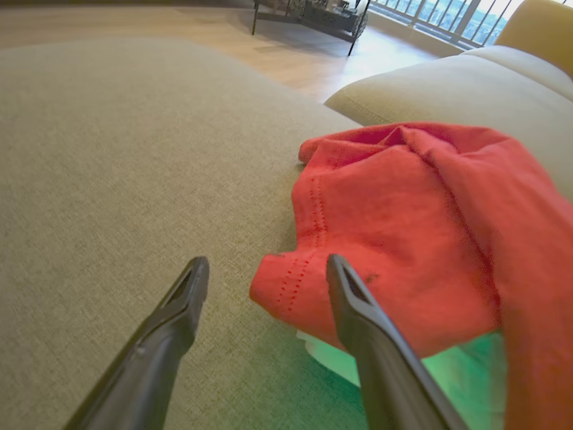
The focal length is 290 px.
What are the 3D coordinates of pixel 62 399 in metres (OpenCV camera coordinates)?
(-0.095, 0.078, 0.110)

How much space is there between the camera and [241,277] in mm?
165

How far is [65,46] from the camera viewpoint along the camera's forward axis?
35.6cm

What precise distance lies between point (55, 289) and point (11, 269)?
30mm

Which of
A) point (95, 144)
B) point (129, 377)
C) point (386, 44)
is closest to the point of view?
point (129, 377)

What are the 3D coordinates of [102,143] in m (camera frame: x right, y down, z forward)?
(-0.142, -0.056, 0.223)

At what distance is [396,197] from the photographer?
0.145 metres

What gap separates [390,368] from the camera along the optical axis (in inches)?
2.68

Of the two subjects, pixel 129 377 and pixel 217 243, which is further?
pixel 217 243

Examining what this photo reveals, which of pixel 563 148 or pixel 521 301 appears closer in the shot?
pixel 521 301

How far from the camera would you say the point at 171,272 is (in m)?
0.158

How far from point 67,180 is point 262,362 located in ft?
0.571

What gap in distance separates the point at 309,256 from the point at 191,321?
58 mm

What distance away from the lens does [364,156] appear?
0.642ft

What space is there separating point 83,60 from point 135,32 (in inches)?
60.18

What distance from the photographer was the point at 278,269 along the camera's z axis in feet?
0.391

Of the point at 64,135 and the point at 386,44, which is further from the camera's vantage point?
the point at 386,44

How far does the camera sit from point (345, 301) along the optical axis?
0.277 ft

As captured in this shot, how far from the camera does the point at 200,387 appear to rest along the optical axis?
124 millimetres

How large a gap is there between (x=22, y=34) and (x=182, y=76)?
146.8cm

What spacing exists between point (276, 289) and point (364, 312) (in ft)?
0.142

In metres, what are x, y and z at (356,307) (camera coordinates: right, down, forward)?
(0.019, 0.026, 0.082)

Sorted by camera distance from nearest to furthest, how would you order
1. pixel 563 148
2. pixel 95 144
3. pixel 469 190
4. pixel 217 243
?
1. pixel 469 190
2. pixel 217 243
3. pixel 95 144
4. pixel 563 148
